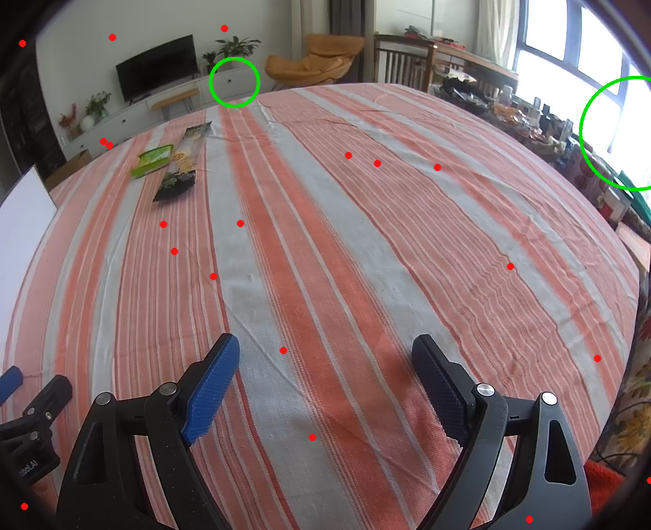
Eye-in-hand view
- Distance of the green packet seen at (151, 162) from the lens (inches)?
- About 10 inches
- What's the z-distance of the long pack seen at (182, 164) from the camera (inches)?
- About 9 inches
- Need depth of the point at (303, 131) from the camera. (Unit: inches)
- About 11 inches
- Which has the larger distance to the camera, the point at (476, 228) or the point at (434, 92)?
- The point at (434, 92)
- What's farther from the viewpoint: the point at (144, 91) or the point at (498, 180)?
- The point at (144, 91)
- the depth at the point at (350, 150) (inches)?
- About 10 inches
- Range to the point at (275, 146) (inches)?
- About 10 inches
